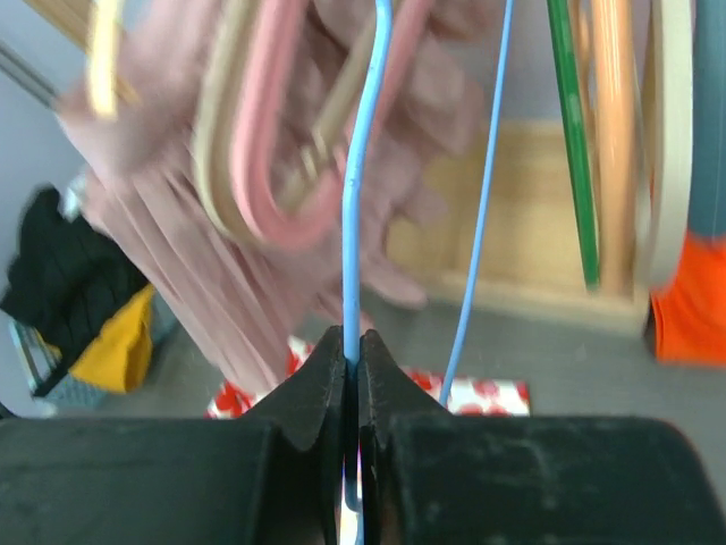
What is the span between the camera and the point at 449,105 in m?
0.398

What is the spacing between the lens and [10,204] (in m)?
0.807

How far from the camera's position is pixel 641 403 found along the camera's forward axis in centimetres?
48.4

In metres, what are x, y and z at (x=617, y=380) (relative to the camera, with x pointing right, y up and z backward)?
(0.262, -0.112, -0.501)

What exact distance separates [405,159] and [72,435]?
40.3cm

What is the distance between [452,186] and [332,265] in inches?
13.53

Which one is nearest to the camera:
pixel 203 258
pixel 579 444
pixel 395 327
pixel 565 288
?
pixel 579 444

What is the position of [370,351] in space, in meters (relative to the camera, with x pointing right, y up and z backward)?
(0.002, -0.019, -0.118)

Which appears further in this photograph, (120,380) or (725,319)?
(120,380)

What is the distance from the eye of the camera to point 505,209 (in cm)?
63.3

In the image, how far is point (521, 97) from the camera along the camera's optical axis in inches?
26.26

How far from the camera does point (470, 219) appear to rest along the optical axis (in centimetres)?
64.5

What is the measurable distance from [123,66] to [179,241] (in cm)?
11.0

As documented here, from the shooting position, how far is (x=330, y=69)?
33.1cm

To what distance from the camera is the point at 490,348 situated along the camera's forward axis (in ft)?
1.857

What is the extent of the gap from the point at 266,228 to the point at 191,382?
0.530 meters

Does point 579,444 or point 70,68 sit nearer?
point 579,444
